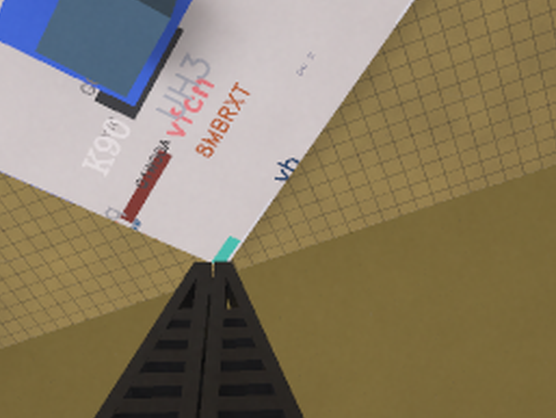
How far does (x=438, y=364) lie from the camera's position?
1404 millimetres

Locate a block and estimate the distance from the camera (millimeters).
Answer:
[109,20], 213 millimeters

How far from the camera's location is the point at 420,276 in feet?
4.14

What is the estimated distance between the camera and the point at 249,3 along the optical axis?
24.6 centimetres

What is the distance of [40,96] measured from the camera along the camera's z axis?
10.48 inches
